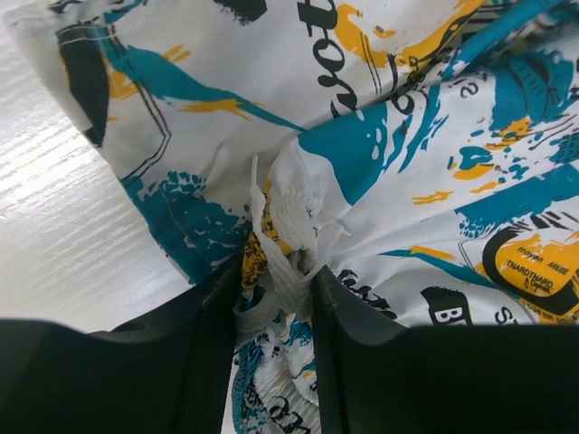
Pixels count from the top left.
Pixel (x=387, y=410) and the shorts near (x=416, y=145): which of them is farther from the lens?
The shorts near (x=416, y=145), I'd say.
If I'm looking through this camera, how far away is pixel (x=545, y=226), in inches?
Roughly 7.4 in.
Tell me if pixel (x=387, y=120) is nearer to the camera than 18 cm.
yep
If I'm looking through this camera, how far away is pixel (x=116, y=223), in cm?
About 14.0 cm.
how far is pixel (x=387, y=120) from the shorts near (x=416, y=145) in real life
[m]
That's roughly 0.016 m.
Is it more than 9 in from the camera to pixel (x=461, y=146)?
nope
